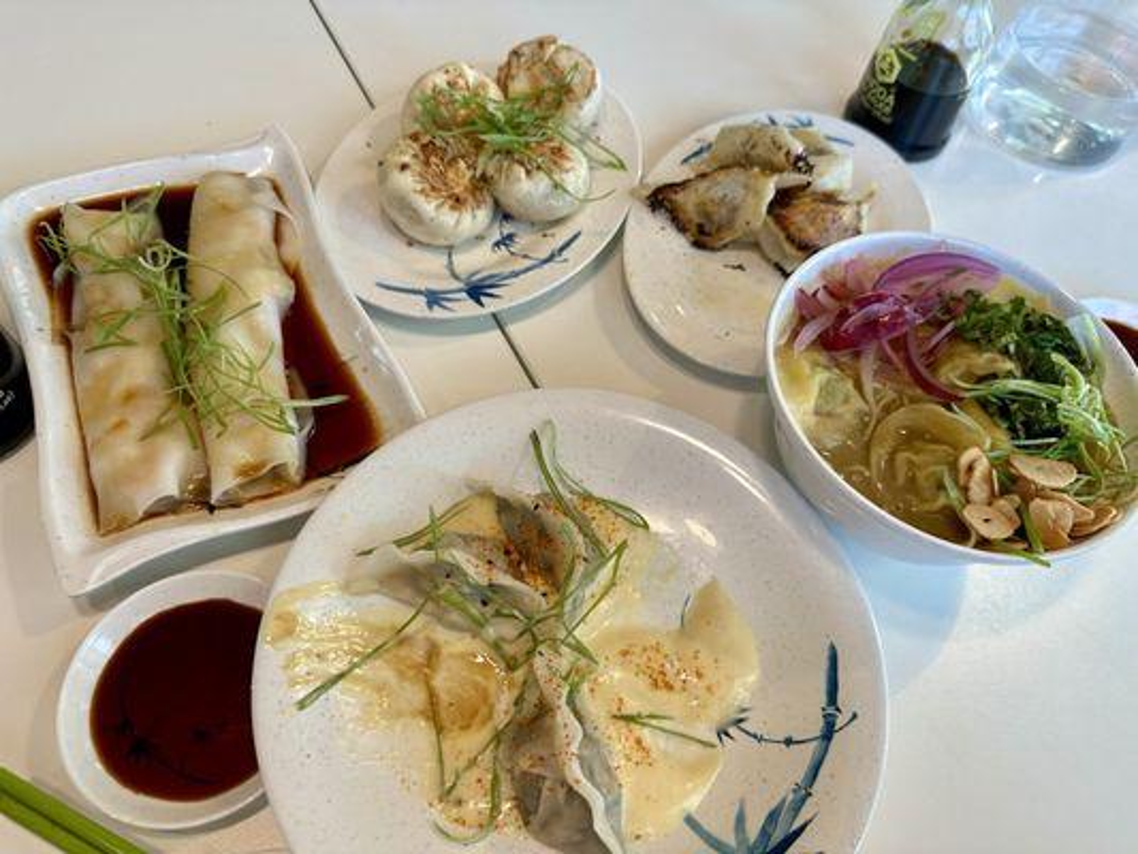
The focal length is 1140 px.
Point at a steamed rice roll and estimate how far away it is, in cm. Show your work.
Pixel: (244, 340)
Endpoints: (231, 174), (253, 494)
Apparent size = √((253 - 231)² + (494 - 174)²) = 321 px
Physical size ≈ 13.6 cm
Distance = focal length × physical size / apparent size = 1140 × 13.6 / 321 = 48.3 cm
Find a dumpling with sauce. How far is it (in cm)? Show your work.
Pixel: (669, 692)
Endpoints: (598, 835), (720, 586)
Apparent size = √((720 - 598)² + (835 - 586)²) = 277 px
Physical size ≈ 10.0 cm
Distance = focal length × physical size / apparent size = 1140 × 10.0 / 277 = 41.2 cm
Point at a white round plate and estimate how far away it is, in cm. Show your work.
Pixel: (470, 261)
Endpoints: (329, 240), (624, 214)
Apparent size = √((624 - 329)² + (240 - 214)²) = 296 px
Physical size ≈ 13.6 cm
Distance = focal length × physical size / apparent size = 1140 × 13.6 / 296 = 52.4 cm
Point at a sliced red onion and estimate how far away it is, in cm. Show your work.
Pixel: (931, 270)
Endpoints: (878, 276), (998, 267)
Apparent size = √((998 - 878)² + (276 - 267)²) = 120 px
Physical size ≈ 4.7 cm
Distance = focal length × physical size / apparent size = 1140 × 4.7 / 120 = 44.6 cm
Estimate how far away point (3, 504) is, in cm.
45.5
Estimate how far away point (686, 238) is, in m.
0.531
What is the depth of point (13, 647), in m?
0.426
